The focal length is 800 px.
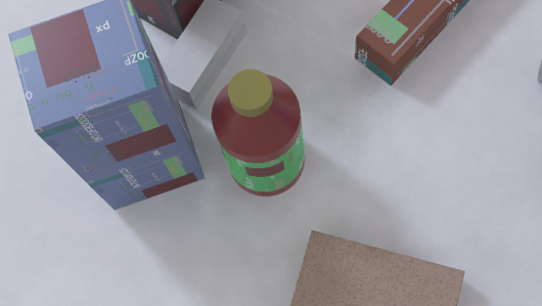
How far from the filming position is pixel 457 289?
610 mm

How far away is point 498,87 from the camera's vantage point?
27.23 inches

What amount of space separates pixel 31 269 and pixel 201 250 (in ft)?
0.47

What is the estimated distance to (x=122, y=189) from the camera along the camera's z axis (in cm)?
63.9

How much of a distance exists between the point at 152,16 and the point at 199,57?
69mm

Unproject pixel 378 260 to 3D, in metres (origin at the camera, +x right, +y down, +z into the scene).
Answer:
(0.083, 0.084, 0.622)

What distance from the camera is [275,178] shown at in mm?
631

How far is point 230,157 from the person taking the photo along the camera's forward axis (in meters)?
0.60

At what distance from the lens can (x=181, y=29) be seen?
0.70 meters

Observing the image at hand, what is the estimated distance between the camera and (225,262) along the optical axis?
0.66 m

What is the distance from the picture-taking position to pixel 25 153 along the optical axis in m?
0.70

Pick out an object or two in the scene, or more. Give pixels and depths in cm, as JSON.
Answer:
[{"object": "bottle", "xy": [259, 132], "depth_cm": 56.1}, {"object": "box", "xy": [106, 102], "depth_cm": 49.7}, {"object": "block", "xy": [203, 50], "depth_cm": 68.0}]

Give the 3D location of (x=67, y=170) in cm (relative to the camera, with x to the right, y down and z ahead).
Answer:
(-17.8, 1.5, 69.5)
